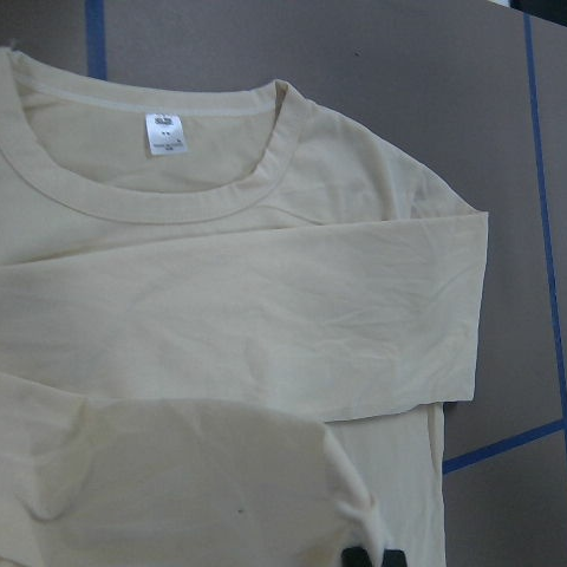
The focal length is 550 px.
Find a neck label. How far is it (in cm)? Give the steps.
Position in the image: (165, 132)
Opposite edges: (163, 113), (168, 153)
Span in the image = sqrt((168 - 163)^2 + (153 - 113)^2) = 40 px
True span: about 2.4 cm
Distance = focal length * true span / span in the image = 550 * 2.4 / 40 = 33.0 cm
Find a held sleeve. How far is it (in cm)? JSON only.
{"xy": [194, 484], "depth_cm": 22.9}
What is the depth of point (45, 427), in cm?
26.8
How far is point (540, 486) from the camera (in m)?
0.492
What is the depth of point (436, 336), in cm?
42.4
